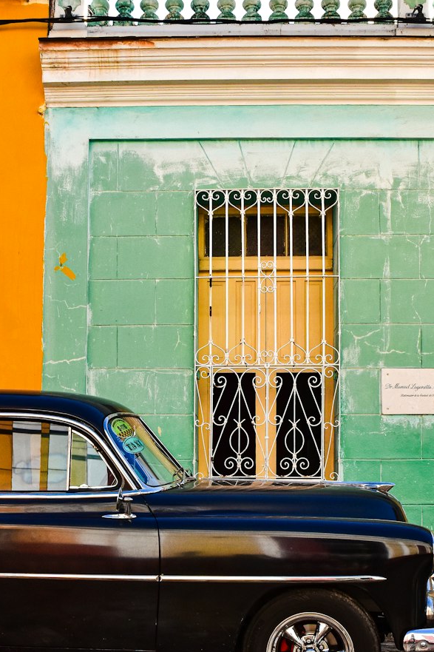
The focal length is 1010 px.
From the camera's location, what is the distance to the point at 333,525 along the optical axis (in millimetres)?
5025

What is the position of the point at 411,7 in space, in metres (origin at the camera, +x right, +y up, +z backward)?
(1.62, 2.64, -8.31)

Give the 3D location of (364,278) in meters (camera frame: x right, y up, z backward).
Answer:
(1.20, 0.39, -8.21)

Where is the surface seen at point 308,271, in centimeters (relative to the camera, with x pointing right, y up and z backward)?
(76, 45, -831)

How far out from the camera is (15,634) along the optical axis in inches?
196

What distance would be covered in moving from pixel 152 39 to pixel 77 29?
682 mm

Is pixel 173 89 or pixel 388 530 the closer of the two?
pixel 388 530

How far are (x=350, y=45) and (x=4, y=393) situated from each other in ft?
14.6

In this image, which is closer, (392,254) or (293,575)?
(293,575)

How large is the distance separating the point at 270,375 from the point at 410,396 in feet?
3.71

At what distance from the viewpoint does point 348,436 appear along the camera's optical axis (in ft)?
26.6

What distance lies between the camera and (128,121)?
8.36 meters

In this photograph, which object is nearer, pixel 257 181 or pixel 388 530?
pixel 388 530

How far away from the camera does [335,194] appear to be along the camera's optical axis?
8305mm

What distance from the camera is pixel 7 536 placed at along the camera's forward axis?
5021 millimetres

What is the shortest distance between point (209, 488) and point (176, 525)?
0.43 metres

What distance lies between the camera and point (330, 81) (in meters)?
8.23

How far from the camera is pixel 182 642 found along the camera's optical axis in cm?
494

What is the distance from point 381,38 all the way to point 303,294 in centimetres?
219

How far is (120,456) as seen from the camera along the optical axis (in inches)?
204

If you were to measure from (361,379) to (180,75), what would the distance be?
290 cm
